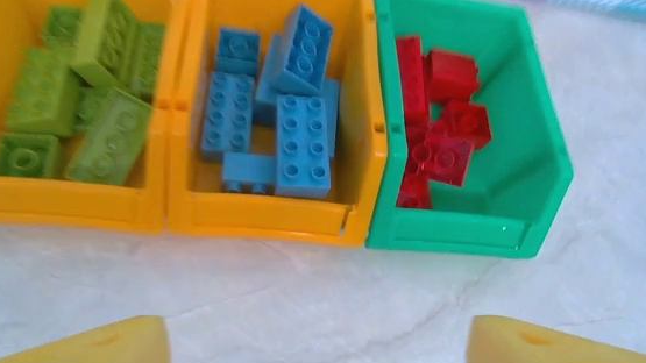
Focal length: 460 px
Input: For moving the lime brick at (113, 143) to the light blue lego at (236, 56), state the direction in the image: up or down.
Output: up
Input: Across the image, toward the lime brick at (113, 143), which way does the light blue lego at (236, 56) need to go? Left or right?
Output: left
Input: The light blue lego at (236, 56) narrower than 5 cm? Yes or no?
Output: yes
